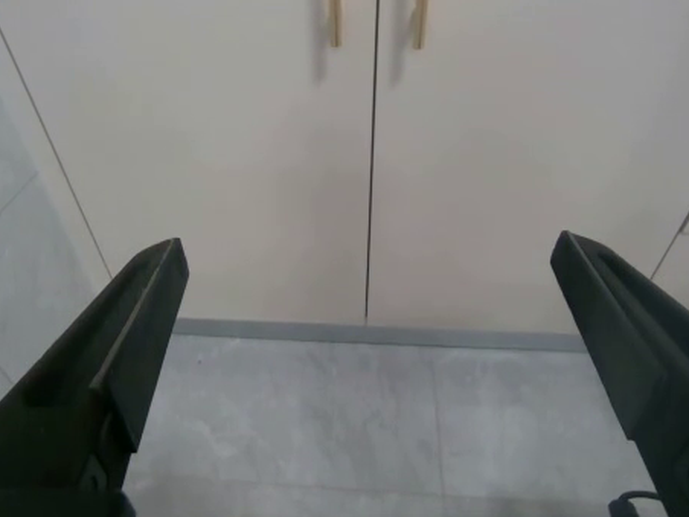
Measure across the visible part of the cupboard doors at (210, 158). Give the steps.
True size ≈ 38.0 cm
Endpoints: (61, 158), (368, 158)
Apparent size = 368 - 61 = 307 px
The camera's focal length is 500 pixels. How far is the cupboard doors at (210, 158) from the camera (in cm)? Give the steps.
Depth = focal length · true size / apparent size = 500 · 38.0 / 307 = 61.9 cm
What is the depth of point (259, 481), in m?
0.73
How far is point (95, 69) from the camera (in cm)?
53.3
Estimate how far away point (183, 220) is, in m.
0.67
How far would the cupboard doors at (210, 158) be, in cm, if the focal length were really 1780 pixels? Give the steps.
Depth = focal length · true size / apparent size = 1780 · 38.0 / 307 = 220.3 cm
